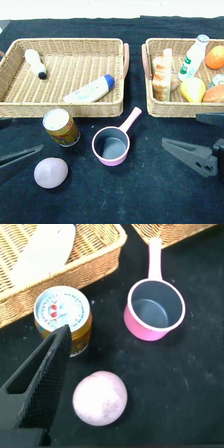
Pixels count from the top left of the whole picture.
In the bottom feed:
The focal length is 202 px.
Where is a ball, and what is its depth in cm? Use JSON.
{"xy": [99, 398], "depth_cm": 23.8}
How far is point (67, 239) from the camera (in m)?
0.33
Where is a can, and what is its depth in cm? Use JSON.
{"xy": [63, 317], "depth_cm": 22.4}
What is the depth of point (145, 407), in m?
0.29
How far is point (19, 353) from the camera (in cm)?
28.1
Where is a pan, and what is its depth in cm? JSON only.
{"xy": [155, 311], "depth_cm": 34.9}
